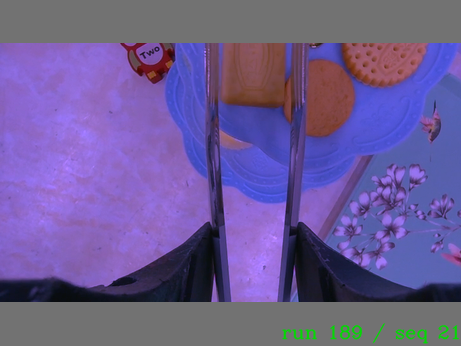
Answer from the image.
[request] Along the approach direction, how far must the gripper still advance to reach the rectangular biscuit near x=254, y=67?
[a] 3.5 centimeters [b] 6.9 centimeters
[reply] [b] 6.9 centimeters
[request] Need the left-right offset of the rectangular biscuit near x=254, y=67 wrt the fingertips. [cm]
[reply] Left 0.1 centimeters
